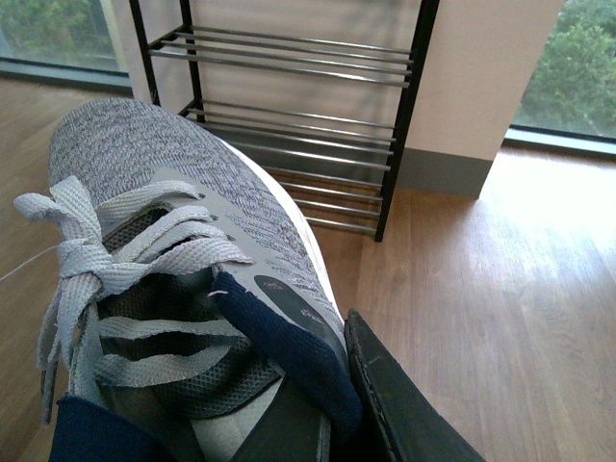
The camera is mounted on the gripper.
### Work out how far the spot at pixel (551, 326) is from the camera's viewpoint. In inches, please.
29.1 inches

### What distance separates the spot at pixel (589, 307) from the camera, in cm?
78.4 centimeters

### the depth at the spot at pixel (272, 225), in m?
0.136 meters

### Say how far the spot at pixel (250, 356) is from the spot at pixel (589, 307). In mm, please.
908 millimeters

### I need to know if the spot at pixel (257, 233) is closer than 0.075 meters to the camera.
No

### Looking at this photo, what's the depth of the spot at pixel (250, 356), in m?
0.110 meters

